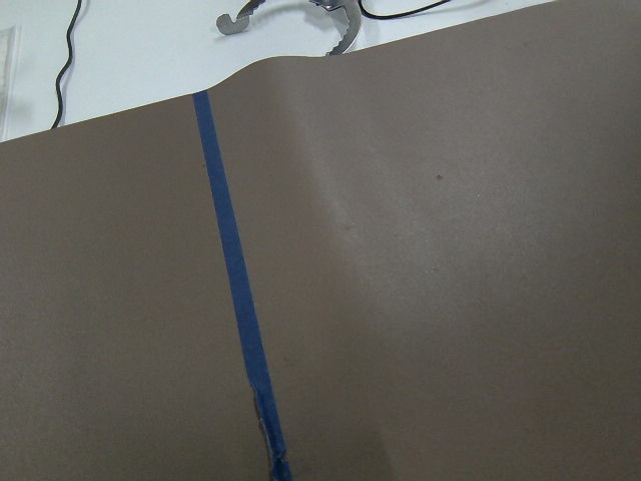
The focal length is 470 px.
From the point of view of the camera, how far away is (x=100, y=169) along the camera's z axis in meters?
0.288

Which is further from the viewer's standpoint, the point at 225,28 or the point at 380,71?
the point at 225,28

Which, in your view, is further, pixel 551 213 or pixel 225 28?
pixel 225 28

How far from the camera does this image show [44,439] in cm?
21.2

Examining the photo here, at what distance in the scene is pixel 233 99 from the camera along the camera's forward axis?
0.305 m

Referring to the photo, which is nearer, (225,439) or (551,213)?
(225,439)

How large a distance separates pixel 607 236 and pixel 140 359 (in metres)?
0.242

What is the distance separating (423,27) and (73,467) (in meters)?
0.483

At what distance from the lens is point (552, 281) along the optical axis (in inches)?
9.00

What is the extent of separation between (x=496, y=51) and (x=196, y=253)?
0.233 metres

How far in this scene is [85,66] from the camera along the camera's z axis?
498 mm

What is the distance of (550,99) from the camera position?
285 millimetres

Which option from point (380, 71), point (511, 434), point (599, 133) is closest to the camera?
point (511, 434)

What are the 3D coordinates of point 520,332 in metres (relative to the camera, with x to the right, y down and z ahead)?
(0.093, 0.042, 0.218)

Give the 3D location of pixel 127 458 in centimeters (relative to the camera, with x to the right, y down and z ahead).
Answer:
(-8.5, 9.5, 20.5)

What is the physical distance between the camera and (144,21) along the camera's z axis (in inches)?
20.65

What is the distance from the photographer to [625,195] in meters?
0.248

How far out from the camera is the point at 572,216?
0.802 feet

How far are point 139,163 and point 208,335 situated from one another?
124 millimetres

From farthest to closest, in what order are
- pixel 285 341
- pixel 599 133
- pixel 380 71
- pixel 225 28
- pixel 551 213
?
pixel 225 28
pixel 380 71
pixel 599 133
pixel 551 213
pixel 285 341

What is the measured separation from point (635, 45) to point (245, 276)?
290mm

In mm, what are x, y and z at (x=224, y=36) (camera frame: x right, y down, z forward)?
(-104, -222, 501)

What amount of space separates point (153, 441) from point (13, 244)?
5.78 inches
